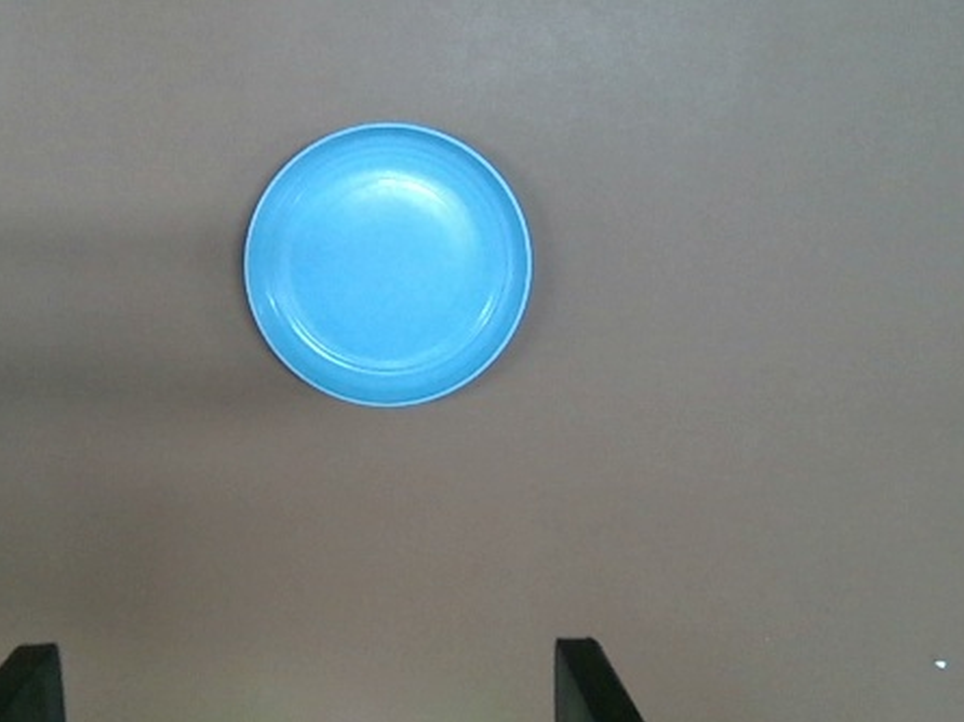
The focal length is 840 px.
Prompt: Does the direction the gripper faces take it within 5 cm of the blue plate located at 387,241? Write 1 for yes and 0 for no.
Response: 0

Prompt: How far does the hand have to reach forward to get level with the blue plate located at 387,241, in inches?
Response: 17.2

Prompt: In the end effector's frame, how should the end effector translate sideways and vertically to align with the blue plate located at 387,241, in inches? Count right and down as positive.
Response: (1.2, -3.3)

